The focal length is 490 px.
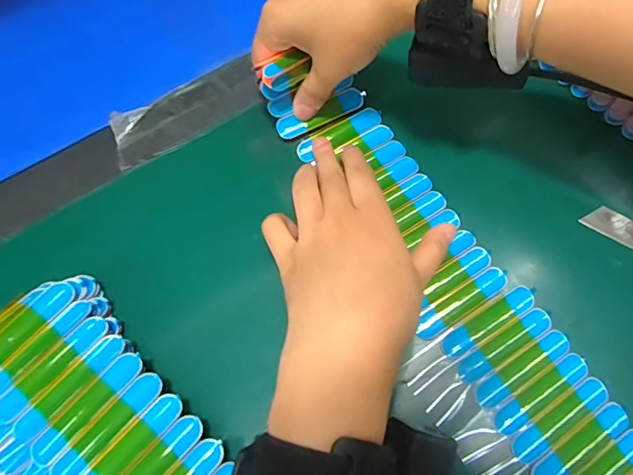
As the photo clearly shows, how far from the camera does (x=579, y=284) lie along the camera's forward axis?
277mm

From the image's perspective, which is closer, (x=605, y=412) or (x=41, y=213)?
(x=605, y=412)

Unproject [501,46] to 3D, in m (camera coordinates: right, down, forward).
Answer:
(0.088, -0.091, 0.217)

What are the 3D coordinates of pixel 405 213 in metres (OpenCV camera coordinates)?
(0.059, -0.016, 0.310)

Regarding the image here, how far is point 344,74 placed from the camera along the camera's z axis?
11.07 inches

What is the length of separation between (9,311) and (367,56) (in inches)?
9.56

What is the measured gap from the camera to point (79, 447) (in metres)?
0.271

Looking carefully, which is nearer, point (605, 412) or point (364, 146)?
point (605, 412)

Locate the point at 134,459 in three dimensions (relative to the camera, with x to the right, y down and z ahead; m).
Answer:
(-0.084, 0.106, 0.264)

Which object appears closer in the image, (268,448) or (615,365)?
(268,448)

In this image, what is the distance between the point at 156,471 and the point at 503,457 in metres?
0.172

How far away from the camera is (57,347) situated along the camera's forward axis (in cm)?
29.3

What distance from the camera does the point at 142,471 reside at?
0.261m

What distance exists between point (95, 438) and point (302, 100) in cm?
21.8

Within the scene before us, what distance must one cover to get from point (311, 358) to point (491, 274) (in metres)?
0.132

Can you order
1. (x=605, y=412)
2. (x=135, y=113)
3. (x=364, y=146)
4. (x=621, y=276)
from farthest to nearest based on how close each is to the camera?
(x=135, y=113)
(x=364, y=146)
(x=621, y=276)
(x=605, y=412)

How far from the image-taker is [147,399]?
272 mm

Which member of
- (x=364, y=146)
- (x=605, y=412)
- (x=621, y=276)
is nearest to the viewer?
(x=605, y=412)

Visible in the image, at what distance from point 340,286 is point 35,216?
223 mm

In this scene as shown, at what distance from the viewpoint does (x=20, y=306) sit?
0.306 metres

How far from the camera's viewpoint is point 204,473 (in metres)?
0.255

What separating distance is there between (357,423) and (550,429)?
122mm

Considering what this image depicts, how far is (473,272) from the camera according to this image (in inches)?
11.25
